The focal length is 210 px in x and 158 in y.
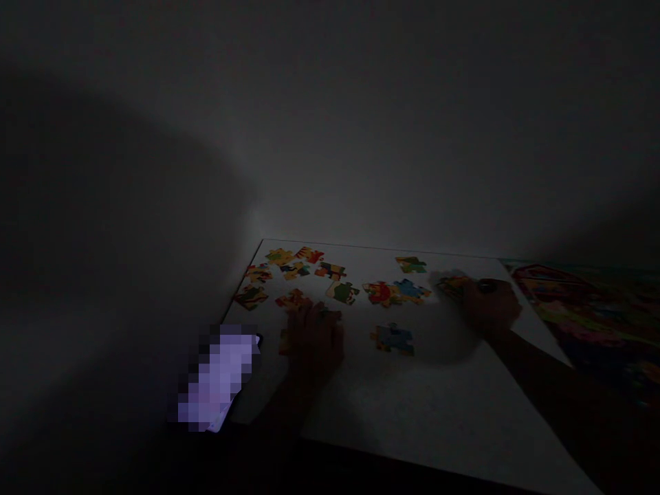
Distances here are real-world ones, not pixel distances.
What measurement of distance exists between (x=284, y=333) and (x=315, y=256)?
0.24 meters

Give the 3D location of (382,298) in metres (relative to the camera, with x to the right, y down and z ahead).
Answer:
(0.101, 0.138, 0.461)

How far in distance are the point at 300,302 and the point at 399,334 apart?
0.19 m

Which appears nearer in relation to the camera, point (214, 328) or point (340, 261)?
point (214, 328)

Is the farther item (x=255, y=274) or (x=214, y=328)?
(x=255, y=274)

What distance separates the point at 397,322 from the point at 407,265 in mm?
183

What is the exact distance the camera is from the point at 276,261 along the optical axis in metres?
0.51

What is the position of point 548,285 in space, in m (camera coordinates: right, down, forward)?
(0.453, 0.107, 0.556)

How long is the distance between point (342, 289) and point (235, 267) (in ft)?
0.77

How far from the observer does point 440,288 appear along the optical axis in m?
0.49

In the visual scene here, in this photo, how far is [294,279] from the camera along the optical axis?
1.543ft

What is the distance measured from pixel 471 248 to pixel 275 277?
19.54 inches

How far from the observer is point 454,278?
509 millimetres

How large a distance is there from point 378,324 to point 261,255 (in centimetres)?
32.6

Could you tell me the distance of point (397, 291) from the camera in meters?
0.48

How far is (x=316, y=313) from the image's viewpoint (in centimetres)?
36.9

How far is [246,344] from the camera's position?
1.237 ft

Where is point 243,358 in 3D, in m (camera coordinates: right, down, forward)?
(-0.162, 0.278, 0.376)

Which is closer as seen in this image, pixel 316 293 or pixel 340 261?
pixel 316 293

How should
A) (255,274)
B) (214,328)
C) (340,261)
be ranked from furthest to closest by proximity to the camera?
(340,261)
(255,274)
(214,328)

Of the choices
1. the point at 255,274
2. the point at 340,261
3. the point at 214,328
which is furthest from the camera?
the point at 340,261

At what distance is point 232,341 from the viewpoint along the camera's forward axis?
1.247 feet

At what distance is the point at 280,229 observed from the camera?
19.36 inches
